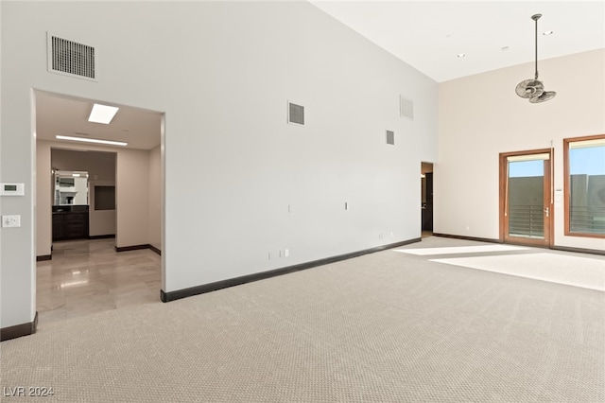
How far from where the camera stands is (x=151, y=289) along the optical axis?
167 inches

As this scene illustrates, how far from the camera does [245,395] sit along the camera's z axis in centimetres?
198

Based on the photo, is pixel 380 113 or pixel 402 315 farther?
pixel 380 113

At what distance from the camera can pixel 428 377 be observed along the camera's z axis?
7.09 ft

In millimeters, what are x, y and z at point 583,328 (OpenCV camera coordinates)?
(2878, 1301, 2967)

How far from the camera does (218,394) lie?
1.99 metres

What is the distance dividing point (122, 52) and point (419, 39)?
610 centimetres

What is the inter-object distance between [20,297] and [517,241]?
33.2 ft

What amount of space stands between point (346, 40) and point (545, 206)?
21.6 ft

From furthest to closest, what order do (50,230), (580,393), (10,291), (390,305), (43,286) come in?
(50,230), (43,286), (390,305), (10,291), (580,393)

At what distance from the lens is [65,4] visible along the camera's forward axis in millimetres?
2998

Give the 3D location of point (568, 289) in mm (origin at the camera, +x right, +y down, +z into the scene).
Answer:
(3866, 1284, 4211)

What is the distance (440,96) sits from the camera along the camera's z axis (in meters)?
9.40

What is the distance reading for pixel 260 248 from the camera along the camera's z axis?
468 centimetres

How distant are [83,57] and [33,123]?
860 mm

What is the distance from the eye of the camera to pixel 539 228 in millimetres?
7688

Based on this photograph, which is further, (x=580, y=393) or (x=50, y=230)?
(x=50, y=230)

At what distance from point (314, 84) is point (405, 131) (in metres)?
3.55

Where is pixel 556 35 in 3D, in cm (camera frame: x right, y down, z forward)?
(551, -360, 630)

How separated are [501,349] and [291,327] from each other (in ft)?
6.29

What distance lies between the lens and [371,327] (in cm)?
298

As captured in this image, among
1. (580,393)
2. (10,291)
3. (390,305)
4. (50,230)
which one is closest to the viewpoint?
(580,393)
